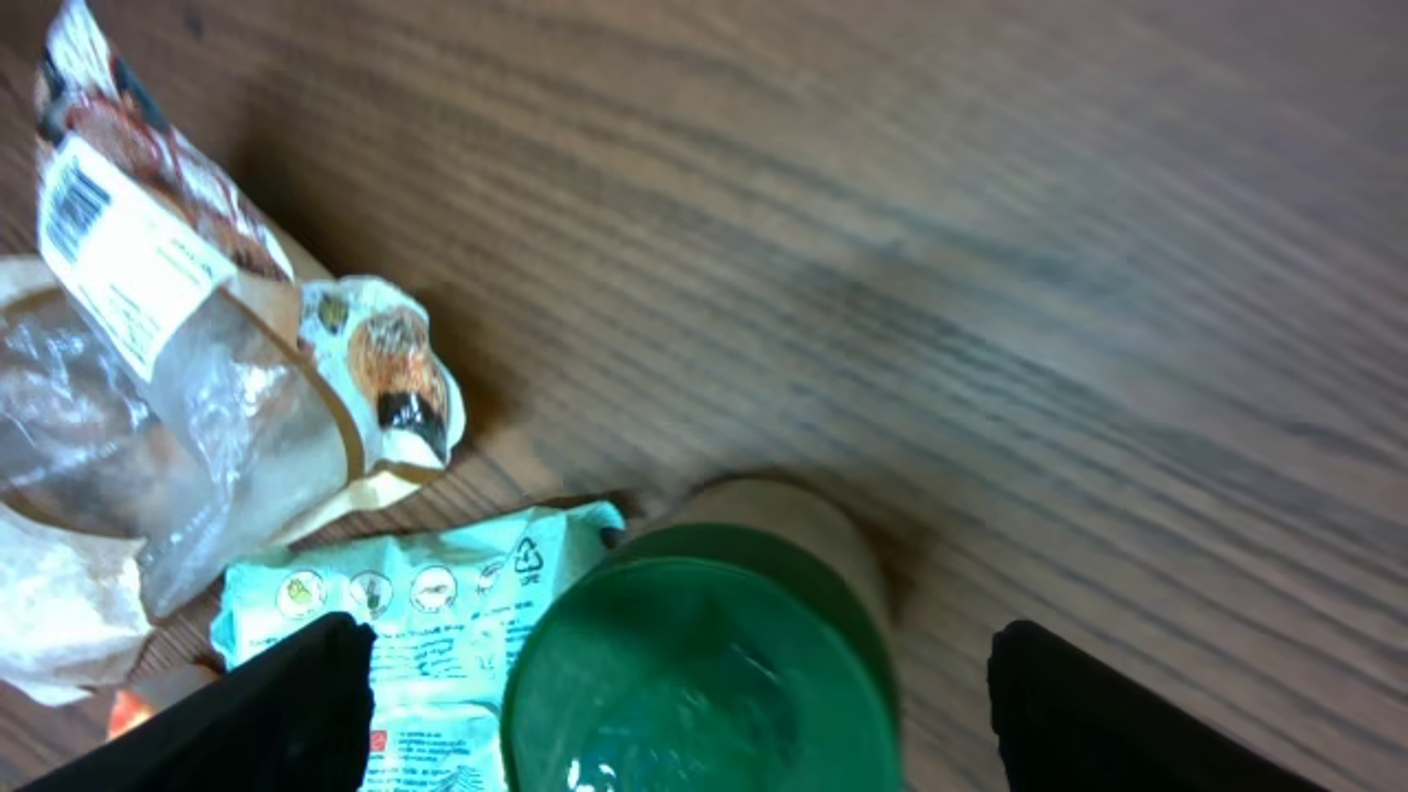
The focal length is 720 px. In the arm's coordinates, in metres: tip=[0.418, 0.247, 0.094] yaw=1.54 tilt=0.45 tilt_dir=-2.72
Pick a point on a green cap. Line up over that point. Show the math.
Green cap: pixel (702, 674)
Spot straight below the gripper: (714, 621)
Gap right in the image ≈ -0.002 m
Gap up in the image ≈ -0.007 m
Image right, in the arm's axes = (cos(yaw), sin(yaw)) = (cos(1.54), sin(1.54)) = (0.031, 1.000)
Image up, in the arm's axes = (-sin(yaw), cos(yaw)) = (-1.000, 0.031)
Move = gap right × image right + gap up × image up = -0.002 × (0.031, 1.000) + (-0.007) × (-1.000, 0.031) = (0.007, -0.002) m
Goal = tip + move = (0.418, 0.247) + (0.007, -0.002) = (0.425, 0.245) m
Length of the move = √(0.007² + (-0.002)²) = 0.007 m
Lined up before the move (within 0.02 m)? 0.007 < 0.02, so yes
